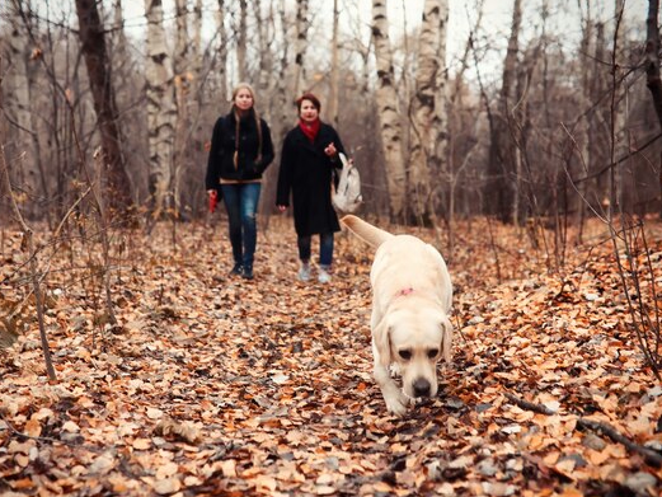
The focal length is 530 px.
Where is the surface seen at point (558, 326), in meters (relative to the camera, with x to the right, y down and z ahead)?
(1.87, 0.64, 4.43)

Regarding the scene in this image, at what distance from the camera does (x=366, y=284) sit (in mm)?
7283

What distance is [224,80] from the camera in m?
15.4

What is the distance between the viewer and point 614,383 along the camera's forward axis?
3.23 m

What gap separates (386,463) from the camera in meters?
2.86

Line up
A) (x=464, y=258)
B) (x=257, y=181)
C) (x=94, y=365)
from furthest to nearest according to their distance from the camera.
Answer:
(x=464, y=258)
(x=257, y=181)
(x=94, y=365)

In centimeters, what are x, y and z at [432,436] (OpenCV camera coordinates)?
(58, 107, 303)

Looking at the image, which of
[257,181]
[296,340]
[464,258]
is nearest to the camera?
[296,340]

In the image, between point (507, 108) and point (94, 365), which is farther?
point (507, 108)

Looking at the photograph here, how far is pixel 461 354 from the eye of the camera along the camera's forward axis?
4403 mm

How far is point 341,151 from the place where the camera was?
23.9ft

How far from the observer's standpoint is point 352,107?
26.5 m

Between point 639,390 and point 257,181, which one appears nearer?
point 639,390

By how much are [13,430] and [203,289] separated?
3.69 metres

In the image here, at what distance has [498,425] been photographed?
2.99 metres

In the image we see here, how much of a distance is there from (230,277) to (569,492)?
536cm

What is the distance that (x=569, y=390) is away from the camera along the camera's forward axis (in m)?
3.25

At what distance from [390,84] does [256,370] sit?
7678mm

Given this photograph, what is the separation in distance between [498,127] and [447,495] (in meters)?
10.6

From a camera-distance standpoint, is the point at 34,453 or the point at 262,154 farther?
the point at 262,154

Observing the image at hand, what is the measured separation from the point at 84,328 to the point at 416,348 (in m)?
2.97

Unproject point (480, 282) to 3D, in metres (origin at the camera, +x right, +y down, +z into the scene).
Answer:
(1.87, 0.43, 6.70)

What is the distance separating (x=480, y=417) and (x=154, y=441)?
187cm
